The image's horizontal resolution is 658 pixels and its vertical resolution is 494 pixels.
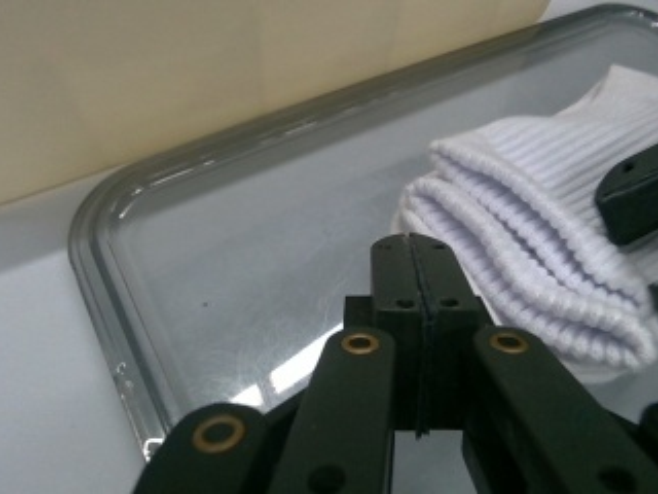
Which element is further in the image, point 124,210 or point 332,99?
point 332,99

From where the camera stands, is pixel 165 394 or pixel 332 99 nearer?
pixel 165 394

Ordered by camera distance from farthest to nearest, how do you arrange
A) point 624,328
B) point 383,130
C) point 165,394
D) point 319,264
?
point 383,130, point 319,264, point 165,394, point 624,328

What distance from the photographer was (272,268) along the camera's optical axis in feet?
0.457

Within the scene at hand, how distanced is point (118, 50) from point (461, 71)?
0.466 ft

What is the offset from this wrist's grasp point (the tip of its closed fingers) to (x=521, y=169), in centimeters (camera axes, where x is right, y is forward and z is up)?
(3.4, 0.6, 2.7)

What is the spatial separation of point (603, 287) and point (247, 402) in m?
0.093

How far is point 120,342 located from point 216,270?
32 millimetres

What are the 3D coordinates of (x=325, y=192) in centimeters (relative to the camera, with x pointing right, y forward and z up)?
(-0.1, 15.6, 1.9)

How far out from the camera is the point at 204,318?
0.425 feet

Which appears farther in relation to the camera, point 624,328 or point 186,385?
point 186,385

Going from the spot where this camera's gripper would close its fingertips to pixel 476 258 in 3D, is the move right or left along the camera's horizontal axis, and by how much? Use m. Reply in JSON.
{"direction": "right", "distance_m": 0.020}

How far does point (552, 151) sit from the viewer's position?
0.400 ft

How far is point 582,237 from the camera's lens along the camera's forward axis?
0.101 meters

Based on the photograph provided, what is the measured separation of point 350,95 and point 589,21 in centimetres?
14.9

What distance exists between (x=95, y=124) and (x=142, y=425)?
0.282 ft

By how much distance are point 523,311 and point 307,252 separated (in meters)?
0.068

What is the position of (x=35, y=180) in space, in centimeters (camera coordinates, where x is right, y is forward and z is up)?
(-8.8, 14.0, 2.0)

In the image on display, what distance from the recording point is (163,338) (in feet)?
0.413

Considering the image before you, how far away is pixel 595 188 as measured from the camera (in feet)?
0.375

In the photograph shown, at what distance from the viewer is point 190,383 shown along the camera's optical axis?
0.120 m

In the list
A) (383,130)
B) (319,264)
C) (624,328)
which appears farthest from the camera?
(383,130)

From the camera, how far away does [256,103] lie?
0.528 ft

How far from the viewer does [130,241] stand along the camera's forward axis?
5.60 inches

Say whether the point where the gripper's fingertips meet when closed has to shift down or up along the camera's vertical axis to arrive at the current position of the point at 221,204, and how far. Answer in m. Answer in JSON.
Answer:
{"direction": "up", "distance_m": 0.020}

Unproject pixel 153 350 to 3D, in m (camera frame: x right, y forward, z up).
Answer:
(-0.047, 0.124, -0.028)

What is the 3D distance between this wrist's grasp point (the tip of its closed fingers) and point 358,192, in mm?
53
